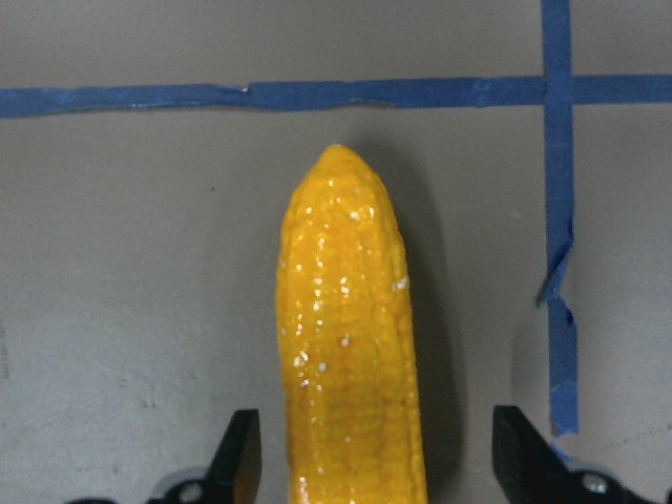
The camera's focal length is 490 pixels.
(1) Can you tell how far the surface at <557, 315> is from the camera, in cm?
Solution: 16.9
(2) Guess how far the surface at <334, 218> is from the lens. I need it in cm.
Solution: 13.5
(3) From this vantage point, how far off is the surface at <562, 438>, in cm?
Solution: 17.1
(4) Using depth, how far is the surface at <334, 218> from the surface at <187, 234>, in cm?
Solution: 5.8
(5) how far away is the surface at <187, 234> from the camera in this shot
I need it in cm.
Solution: 16.4
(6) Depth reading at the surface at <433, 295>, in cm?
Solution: 16.7
